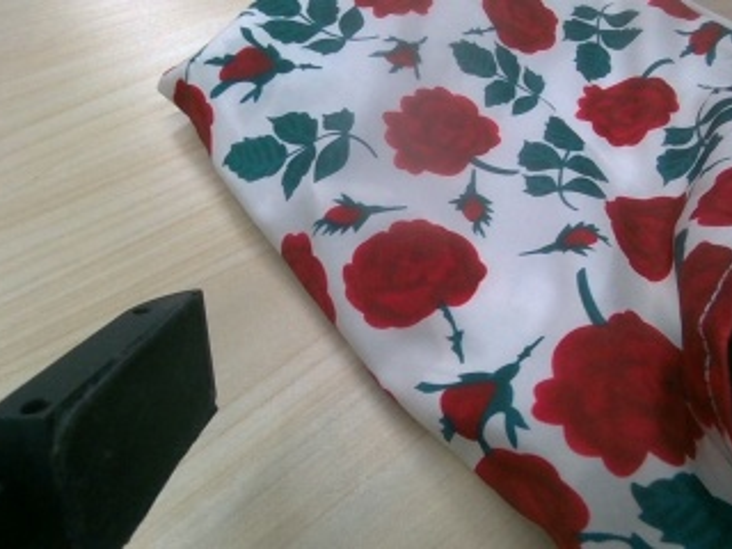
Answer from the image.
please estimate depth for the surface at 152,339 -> approx. 3.0 inches
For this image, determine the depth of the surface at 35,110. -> approx. 7.8 inches
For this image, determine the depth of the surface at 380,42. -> approx. 6.5 inches
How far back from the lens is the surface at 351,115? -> approx. 5.9 inches
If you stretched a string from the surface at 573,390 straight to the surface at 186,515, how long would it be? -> approx. 3.6 inches
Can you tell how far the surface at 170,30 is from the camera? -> approx. 9.0 inches
